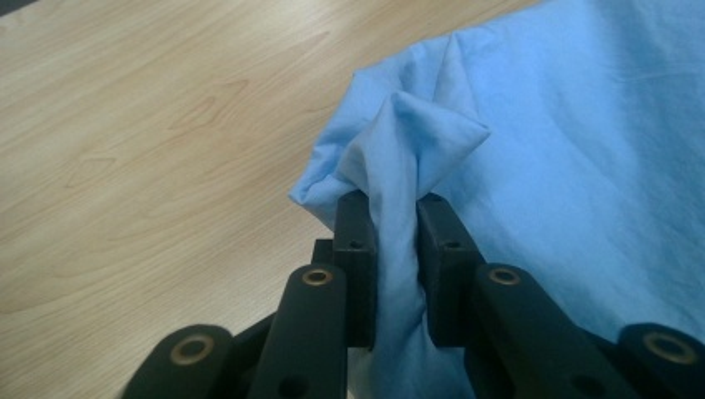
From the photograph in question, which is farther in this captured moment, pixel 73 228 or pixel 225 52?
pixel 225 52

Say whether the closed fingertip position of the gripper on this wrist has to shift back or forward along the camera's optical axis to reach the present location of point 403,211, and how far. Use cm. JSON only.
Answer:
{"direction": "back", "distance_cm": 2.1}

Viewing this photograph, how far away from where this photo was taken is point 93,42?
270 millimetres

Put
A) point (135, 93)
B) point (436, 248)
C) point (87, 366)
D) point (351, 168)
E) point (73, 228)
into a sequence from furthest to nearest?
point (135, 93)
point (73, 228)
point (87, 366)
point (351, 168)
point (436, 248)

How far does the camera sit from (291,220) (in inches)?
8.04

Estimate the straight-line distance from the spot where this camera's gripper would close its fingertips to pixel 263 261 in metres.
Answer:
0.104

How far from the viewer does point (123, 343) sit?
0.178m

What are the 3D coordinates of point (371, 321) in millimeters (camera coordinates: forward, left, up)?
(81, -5, -28)

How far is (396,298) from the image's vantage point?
0.278 feet

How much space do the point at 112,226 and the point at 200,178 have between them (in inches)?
2.18

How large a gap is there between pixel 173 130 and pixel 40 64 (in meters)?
0.128

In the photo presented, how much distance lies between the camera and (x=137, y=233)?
0.666 feet

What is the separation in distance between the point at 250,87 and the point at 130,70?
9.1cm

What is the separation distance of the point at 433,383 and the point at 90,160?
24.1 cm

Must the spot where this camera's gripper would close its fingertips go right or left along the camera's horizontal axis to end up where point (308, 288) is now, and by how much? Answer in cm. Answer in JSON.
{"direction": "left", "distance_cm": 1.9}

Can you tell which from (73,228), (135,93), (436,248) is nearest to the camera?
(436,248)

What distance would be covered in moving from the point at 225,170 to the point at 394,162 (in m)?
0.154

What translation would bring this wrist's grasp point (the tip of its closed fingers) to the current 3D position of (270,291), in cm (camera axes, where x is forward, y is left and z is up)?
(7.5, 5.3, -4.2)

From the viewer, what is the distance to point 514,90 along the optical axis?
0.469 ft

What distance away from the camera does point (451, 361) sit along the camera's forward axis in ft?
0.274

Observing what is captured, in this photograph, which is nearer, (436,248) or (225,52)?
(436,248)

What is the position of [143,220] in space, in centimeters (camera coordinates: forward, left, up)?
(20.6, 12.0, -1.2)

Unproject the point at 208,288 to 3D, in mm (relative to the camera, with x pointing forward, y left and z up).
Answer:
(189, 75, -47)

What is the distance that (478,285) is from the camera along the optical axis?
0.228ft

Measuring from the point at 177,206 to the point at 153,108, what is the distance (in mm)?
79

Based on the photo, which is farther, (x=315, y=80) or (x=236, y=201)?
(x=315, y=80)

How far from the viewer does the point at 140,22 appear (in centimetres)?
27.9
